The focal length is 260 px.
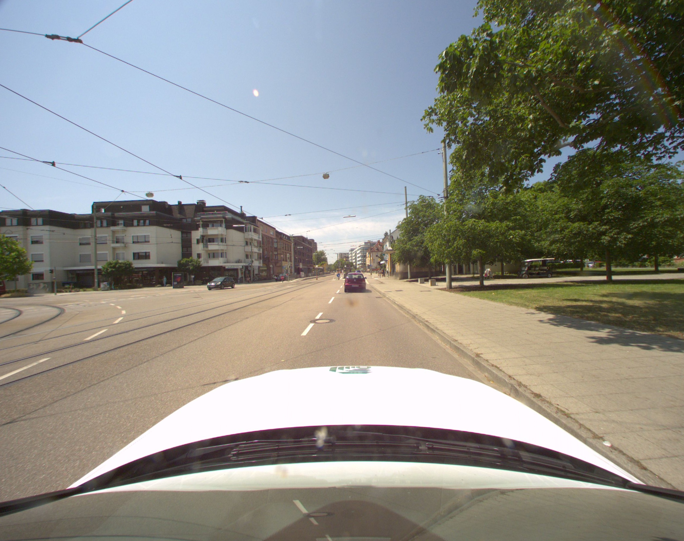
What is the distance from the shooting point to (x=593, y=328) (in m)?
5.16

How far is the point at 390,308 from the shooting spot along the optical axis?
420 inches

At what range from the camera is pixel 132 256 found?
42.6m

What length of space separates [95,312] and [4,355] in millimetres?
8611

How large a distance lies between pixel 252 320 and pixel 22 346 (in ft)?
18.2

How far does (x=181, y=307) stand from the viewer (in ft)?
44.5

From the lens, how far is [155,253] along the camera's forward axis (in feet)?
139

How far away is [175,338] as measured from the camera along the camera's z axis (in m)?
6.66

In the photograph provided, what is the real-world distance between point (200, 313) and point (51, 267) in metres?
48.6

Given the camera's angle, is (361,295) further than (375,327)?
Yes

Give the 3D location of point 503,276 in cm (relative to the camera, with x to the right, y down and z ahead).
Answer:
(1755, 85, 2861)

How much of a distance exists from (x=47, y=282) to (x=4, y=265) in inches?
413

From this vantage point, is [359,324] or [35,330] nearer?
[359,324]

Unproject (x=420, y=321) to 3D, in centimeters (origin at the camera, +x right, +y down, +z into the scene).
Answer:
(216, 151, 747)

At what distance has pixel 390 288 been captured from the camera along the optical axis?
21.0 metres

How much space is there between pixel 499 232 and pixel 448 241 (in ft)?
8.97

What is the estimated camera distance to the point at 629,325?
5.28 metres

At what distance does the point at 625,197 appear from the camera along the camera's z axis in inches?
583

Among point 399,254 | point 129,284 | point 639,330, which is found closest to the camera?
point 639,330

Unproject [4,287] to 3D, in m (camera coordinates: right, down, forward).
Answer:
(-43.24, 2.25, 32.37)

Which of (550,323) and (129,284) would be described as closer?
(550,323)

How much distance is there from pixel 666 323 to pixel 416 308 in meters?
5.82

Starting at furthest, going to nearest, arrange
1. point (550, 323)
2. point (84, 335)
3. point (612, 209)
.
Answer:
point (612, 209) → point (84, 335) → point (550, 323)
